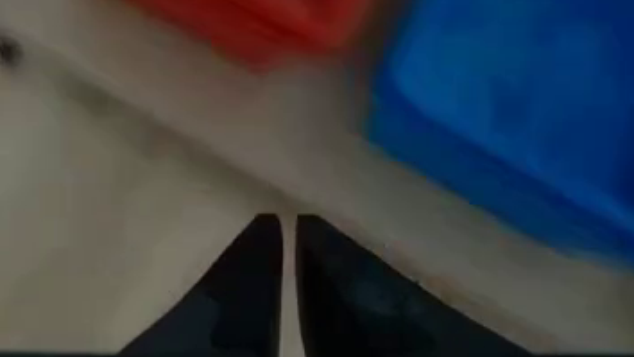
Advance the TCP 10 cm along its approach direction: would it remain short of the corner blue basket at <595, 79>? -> yes
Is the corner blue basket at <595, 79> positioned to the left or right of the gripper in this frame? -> For the corner blue basket at <595, 79>, it's right.
